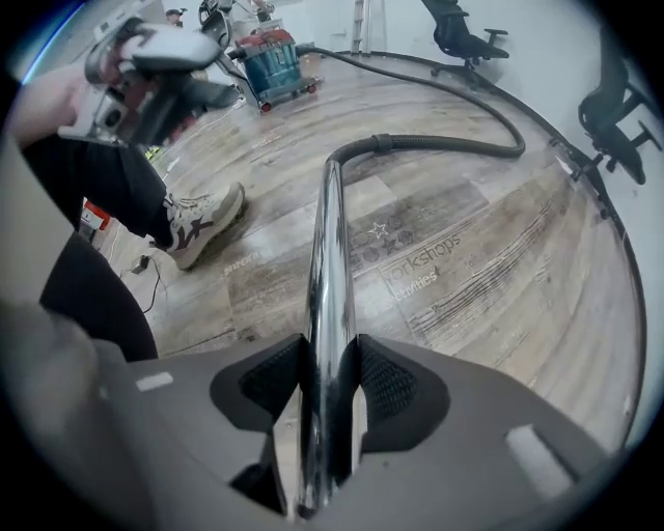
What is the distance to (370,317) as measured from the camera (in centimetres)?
24.8

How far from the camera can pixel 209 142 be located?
0.664 meters

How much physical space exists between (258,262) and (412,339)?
32.5 cm

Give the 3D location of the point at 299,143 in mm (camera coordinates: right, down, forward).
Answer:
(-106, -389, 452)

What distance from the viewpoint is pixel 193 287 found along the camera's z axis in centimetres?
32.2

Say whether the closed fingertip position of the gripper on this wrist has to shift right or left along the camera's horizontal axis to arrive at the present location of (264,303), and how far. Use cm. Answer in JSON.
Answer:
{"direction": "left", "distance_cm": 12.1}

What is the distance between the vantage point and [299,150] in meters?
0.435

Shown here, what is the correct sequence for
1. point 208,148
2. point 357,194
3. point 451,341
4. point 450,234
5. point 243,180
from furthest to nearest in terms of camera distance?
1. point 208,148
2. point 243,180
3. point 357,194
4. point 450,234
5. point 451,341

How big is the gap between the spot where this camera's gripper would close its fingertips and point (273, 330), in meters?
0.197

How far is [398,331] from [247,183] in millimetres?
544

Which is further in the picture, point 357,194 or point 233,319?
point 357,194

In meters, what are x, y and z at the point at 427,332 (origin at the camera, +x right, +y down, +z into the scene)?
(0.162, 0.122, 0.223)

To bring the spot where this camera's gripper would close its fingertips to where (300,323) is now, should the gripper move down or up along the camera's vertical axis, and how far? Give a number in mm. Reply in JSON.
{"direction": "down", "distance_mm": 58}

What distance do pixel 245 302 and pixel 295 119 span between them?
0.733 meters

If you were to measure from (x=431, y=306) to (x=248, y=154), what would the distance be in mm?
731

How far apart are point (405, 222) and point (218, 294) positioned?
43.2 cm

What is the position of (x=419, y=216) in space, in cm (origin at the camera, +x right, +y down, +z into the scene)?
(18.7, -9.1, 29.8)

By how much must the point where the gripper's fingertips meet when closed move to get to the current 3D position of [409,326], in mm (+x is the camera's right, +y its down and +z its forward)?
(137, 58, 126)

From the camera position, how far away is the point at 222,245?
351mm

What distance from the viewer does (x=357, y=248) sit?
0.293 metres

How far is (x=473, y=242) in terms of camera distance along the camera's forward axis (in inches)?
10.22

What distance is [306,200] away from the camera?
353 millimetres

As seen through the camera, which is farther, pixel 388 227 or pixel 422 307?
pixel 388 227

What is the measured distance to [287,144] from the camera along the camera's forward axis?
18.16 inches

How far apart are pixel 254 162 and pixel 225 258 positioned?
356mm

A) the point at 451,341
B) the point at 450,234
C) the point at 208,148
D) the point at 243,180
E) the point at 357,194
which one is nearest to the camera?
the point at 451,341
